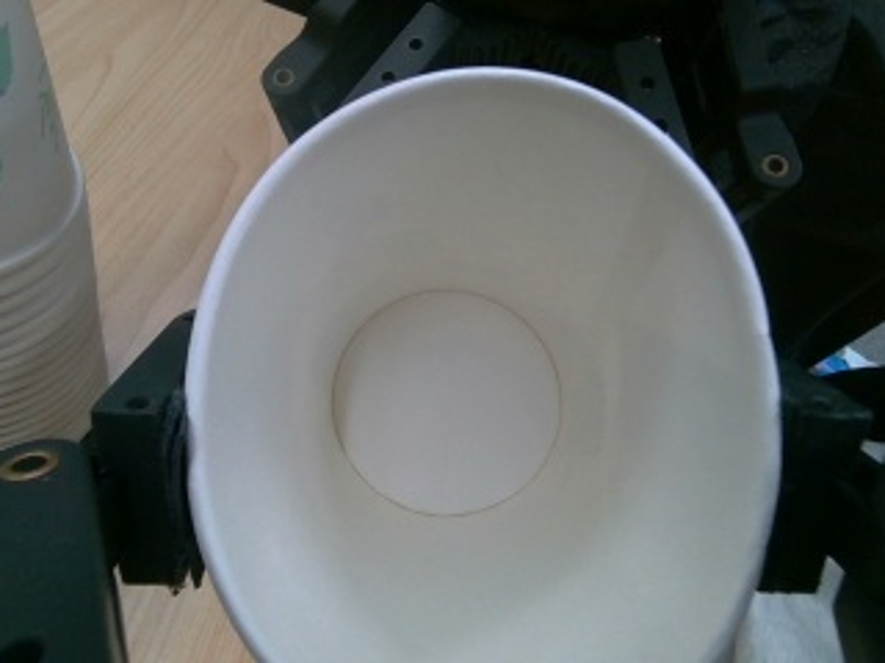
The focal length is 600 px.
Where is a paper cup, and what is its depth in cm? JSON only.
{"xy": [460, 401], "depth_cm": 12.7}
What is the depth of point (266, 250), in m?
0.08
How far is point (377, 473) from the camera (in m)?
0.13
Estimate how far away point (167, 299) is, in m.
0.27
